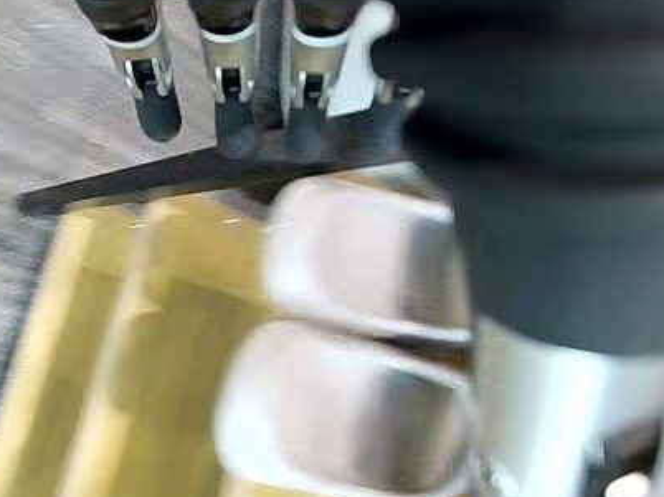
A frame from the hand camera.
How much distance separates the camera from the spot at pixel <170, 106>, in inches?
~6.0 in
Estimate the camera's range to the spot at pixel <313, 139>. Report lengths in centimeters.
~15.0 cm
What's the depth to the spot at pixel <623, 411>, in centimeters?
~8.0 cm
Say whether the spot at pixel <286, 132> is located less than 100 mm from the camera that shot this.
no
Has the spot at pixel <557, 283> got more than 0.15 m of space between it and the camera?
no
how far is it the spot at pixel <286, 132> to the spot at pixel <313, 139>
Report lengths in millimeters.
~8 mm
